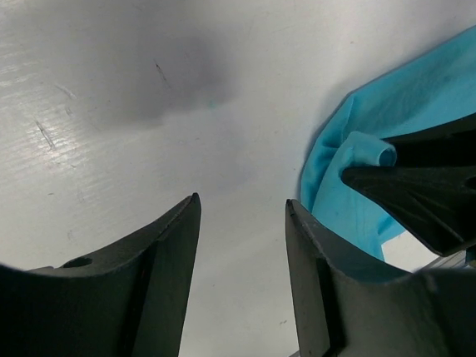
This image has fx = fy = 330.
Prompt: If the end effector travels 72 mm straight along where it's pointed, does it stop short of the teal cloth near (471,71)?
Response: yes

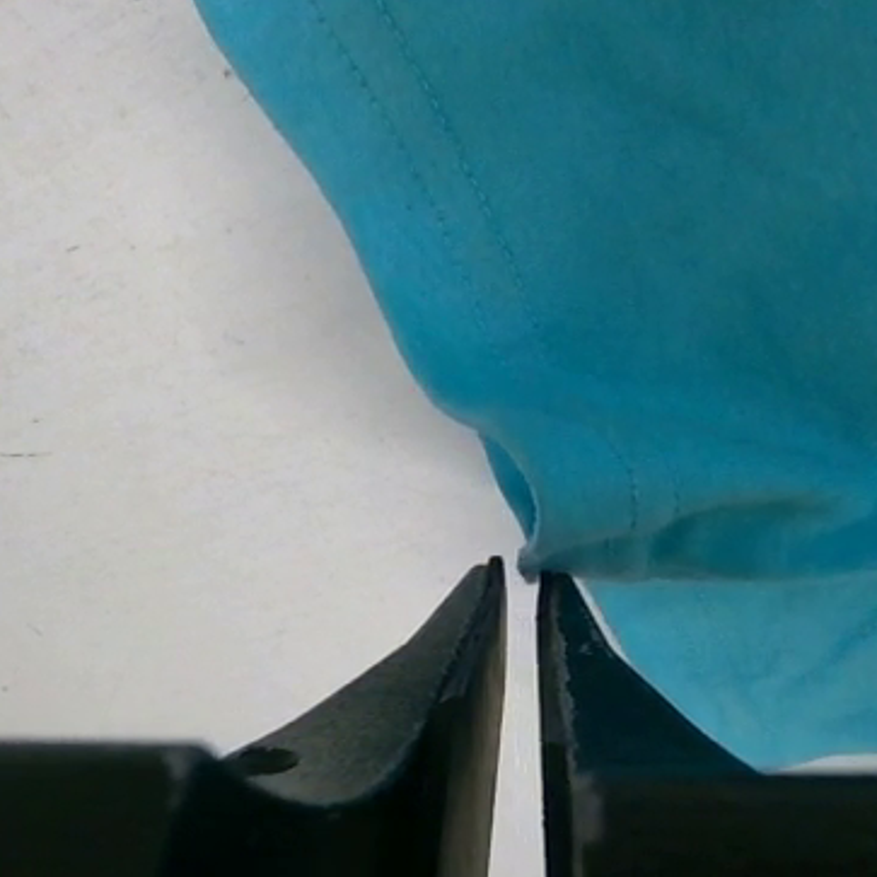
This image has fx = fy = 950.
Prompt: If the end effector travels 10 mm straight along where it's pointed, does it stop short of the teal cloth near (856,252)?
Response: yes

